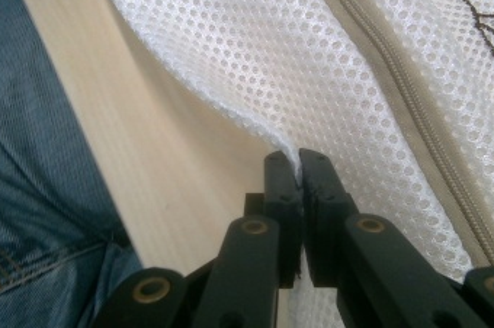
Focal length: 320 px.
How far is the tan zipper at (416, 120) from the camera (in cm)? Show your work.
Physical size ≈ 1.1 cm
Endpoints: (402, 129), (436, 110)
Size in the image = sqrt((436 - 402)^2 + (129 - 110)^2) = 39 px
Distance = focal length * physical size / size in the image = 320 * 1.1 / 39 = 9.0 cm
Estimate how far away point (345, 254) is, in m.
0.07
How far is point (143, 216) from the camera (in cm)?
13.9
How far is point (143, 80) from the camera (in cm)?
14.6
